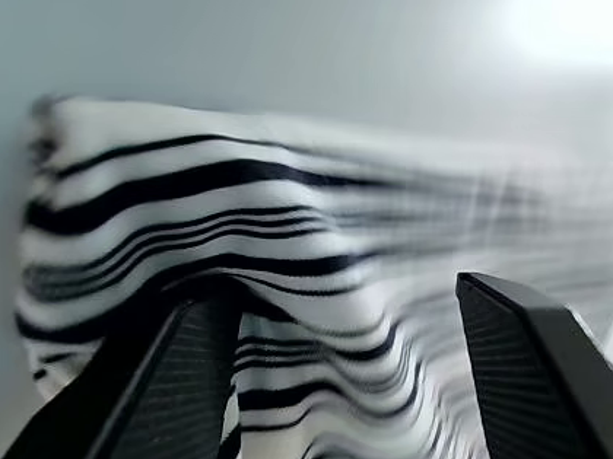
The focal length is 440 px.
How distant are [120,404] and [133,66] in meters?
0.06

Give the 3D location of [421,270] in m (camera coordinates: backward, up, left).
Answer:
(-0.127, -0.012, -0.034)

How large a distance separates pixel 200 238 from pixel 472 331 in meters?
0.06

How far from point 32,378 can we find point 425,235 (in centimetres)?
9.7

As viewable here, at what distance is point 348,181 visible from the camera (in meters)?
0.11

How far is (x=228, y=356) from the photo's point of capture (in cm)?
8.9

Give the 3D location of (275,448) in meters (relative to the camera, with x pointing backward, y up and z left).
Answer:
(-0.104, -0.052, 0.007)

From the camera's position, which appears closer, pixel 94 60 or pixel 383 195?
pixel 94 60

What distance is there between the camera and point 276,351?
99 millimetres

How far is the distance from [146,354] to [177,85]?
0.164ft

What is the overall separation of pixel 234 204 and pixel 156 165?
15 millimetres

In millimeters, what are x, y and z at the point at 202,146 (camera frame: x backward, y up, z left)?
(-84, 15, 18)

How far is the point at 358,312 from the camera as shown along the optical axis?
0.10m

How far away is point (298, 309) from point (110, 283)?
36 millimetres

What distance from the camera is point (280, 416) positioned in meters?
0.10

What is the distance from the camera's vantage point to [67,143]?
77 mm

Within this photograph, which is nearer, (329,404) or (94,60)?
(94,60)

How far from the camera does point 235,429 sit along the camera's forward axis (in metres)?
0.10

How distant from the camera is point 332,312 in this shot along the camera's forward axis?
99 mm

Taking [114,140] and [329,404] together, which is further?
[329,404]

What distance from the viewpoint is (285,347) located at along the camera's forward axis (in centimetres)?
10.0
